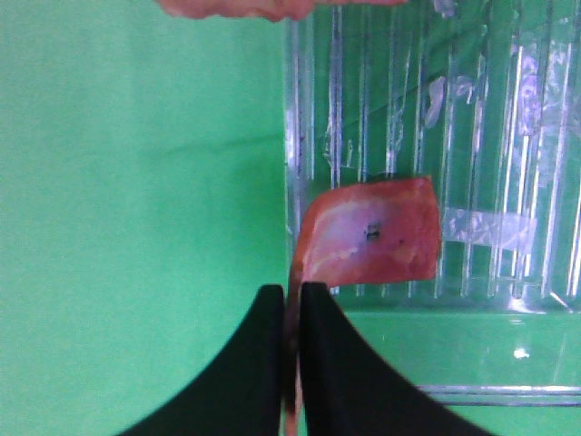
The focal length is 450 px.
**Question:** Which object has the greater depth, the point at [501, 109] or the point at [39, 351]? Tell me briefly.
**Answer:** The farther one is the point at [39, 351].

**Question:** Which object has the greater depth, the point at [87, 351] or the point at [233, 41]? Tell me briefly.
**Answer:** The farther one is the point at [87, 351].

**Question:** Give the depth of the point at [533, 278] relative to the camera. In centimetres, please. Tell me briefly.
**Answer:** Close to 19.0cm.

